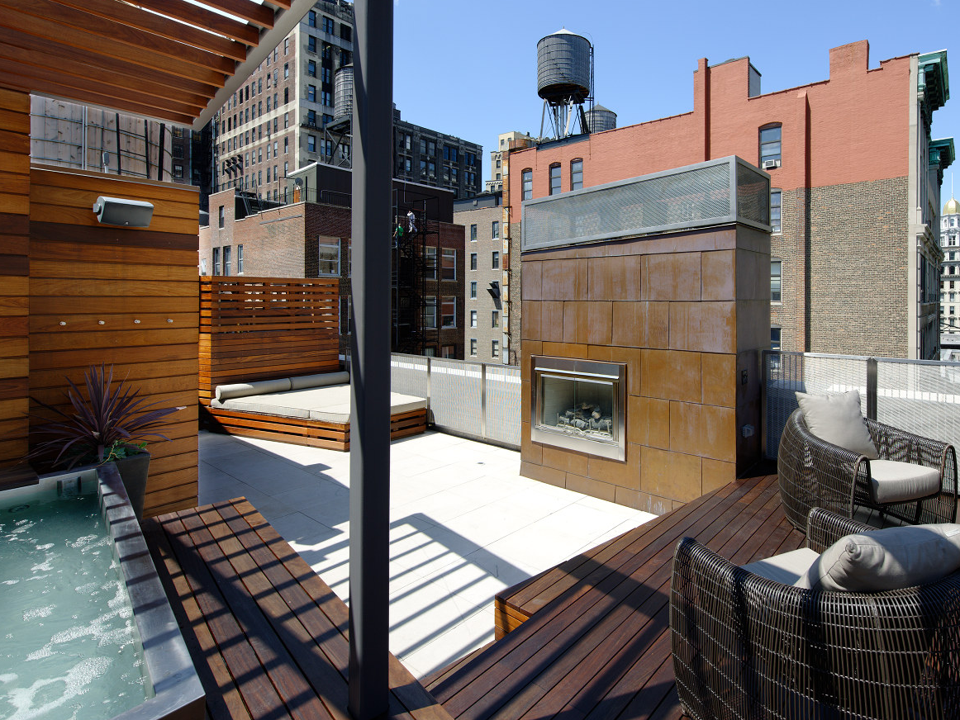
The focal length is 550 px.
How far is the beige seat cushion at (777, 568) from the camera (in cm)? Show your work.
Opposite edges: (751, 572), (818, 553)
Real size ≈ 27.3 cm
Size in the image = √((818 − 751)² + (572 − 553)²) = 70 px
Distance from the camera = focal length × real size / size in the image = 550 × 27.3 / 70 = 214.5 cm
